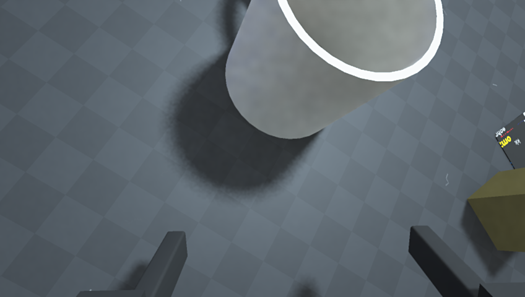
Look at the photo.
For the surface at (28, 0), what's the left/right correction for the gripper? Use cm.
12.6 cm left
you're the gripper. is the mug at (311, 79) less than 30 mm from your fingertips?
no
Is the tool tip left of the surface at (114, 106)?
no
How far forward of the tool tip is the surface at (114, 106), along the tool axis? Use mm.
about 45 mm
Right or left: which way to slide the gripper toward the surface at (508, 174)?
right
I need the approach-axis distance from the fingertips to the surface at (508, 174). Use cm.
about 9.0 cm
